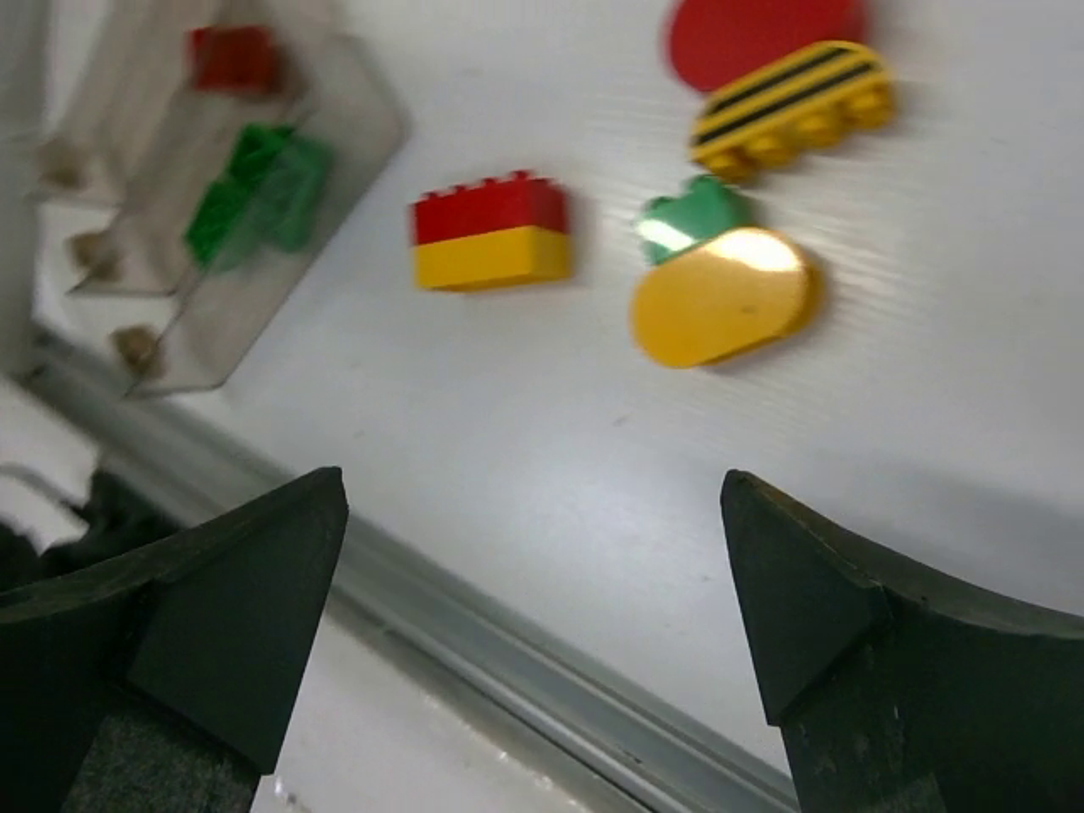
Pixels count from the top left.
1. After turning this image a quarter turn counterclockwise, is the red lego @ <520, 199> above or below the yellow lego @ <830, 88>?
below
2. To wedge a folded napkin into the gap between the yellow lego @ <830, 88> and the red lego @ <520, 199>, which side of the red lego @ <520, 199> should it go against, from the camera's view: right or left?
right
